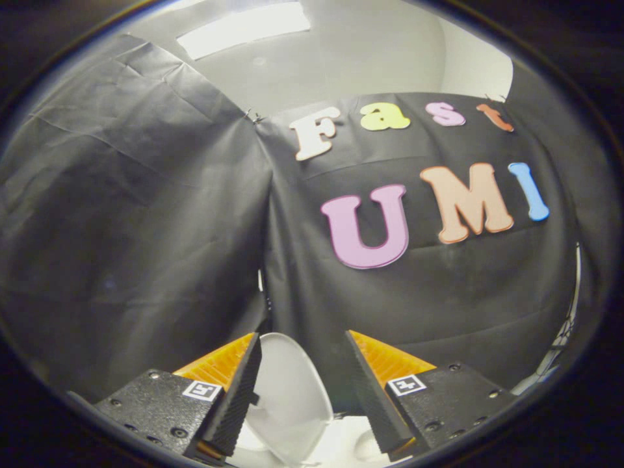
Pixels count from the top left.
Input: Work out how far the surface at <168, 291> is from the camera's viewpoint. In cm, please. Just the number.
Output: 40.3
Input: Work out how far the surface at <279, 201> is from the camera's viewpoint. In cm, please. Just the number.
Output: 81.5
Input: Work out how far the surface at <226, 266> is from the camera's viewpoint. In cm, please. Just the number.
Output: 58.3
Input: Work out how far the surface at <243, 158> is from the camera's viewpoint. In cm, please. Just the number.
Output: 86.9
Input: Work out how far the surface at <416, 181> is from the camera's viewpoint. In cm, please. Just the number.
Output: 65.0
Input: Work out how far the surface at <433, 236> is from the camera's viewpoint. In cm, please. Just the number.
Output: 57.6
